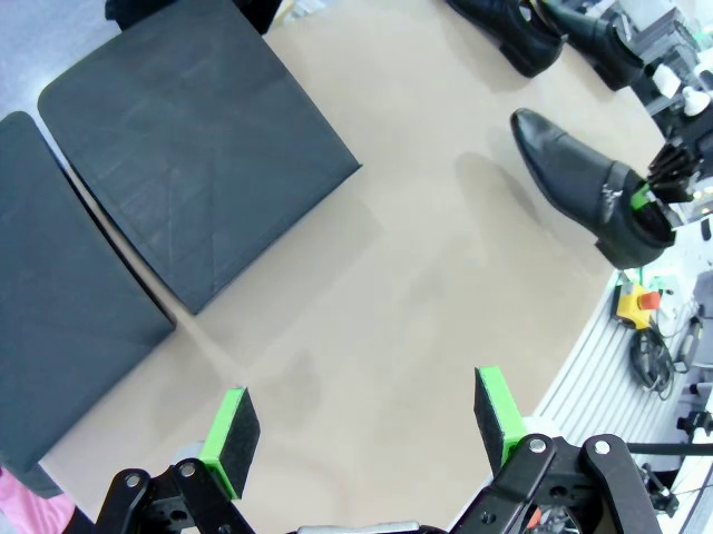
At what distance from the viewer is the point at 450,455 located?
43.1cm

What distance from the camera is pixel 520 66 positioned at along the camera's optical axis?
22.45 inches

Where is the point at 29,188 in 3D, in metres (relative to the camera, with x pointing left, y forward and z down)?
(0.273, 0.249, -0.071)

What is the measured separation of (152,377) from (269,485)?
160 millimetres

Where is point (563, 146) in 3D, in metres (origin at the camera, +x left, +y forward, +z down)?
(-0.264, 0.460, -0.166)

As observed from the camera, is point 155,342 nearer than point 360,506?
Yes

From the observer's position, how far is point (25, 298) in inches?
9.94

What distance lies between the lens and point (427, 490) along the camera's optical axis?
41.5cm

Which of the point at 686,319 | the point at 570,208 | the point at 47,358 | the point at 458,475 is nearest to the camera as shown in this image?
the point at 47,358

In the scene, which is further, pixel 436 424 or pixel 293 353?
pixel 436 424

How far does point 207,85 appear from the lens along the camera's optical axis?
32.0 cm

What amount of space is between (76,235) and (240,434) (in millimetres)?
262

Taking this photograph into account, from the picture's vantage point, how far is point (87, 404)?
0.28m

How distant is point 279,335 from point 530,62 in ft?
1.85

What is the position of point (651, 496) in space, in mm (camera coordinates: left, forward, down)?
(-640, 618, 489)

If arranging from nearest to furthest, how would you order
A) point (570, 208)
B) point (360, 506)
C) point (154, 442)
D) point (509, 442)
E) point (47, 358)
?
point (509, 442) < point (47, 358) < point (154, 442) < point (360, 506) < point (570, 208)

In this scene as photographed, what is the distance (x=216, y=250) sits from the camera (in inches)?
12.97

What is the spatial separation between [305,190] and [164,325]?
17.4 centimetres

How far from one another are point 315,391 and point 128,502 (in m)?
0.33

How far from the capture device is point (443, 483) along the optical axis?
42.2cm

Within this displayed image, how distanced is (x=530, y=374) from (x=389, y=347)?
0.20 m

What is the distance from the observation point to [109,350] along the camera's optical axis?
0.941ft

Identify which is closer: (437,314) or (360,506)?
(360,506)
